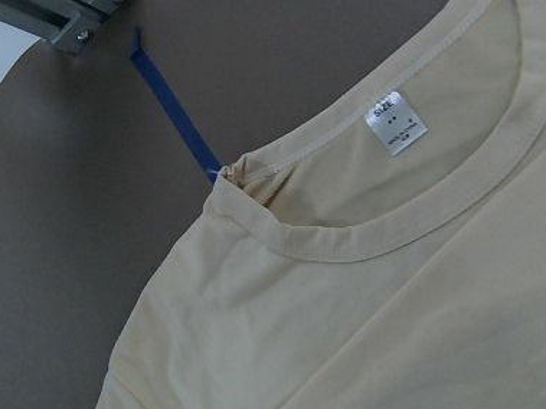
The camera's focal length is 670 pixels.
Query: Find a white neck label. Give the pixel, then the depth in centimeters.
Result: (396,127), 32.9 cm
Query: At which pixel can you see the collar, and how far away, in centimeters?
Result: (411,234), 32.3 cm
